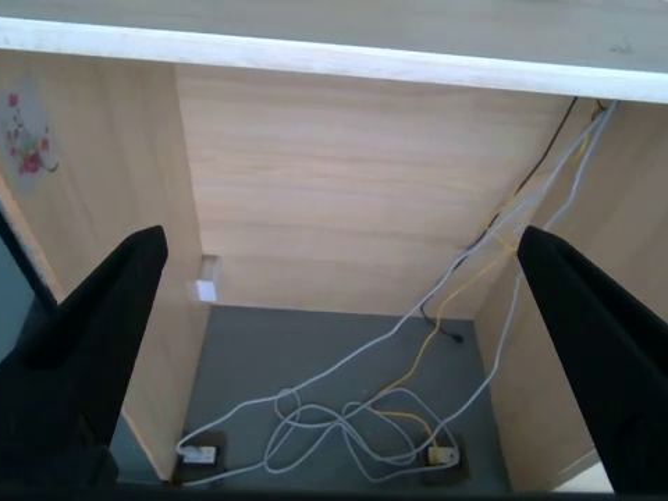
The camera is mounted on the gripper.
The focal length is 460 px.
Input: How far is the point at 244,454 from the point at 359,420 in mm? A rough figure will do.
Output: ~276 mm
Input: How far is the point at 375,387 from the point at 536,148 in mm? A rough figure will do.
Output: ~653 mm
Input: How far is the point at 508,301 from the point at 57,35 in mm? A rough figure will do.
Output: ~1068 mm
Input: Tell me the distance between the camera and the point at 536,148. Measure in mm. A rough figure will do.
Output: About 916 mm from the camera.
